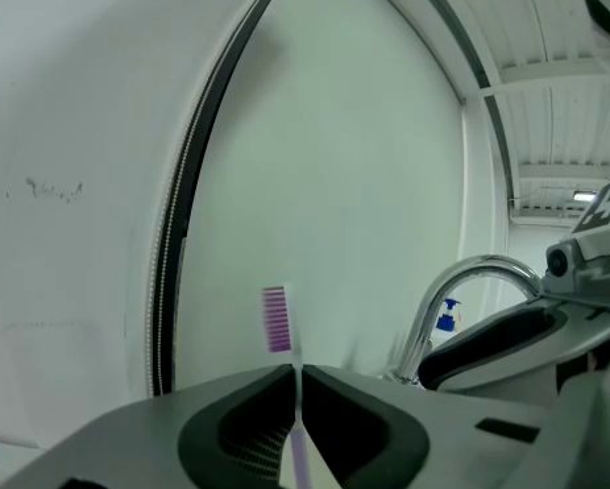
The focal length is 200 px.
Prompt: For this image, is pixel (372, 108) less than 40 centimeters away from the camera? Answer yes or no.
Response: no

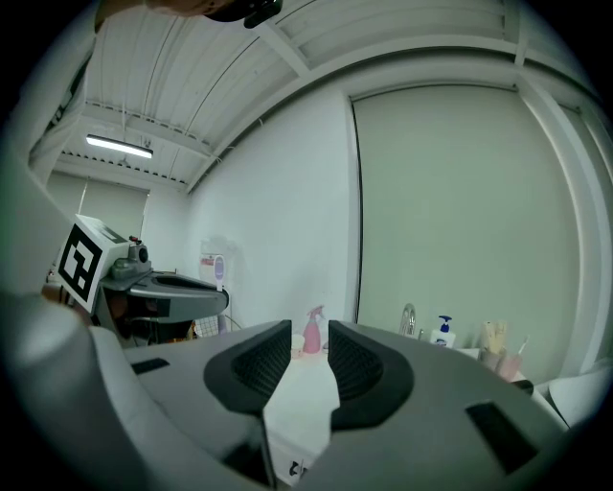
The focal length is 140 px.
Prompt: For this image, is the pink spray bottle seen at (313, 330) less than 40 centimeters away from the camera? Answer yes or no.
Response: no

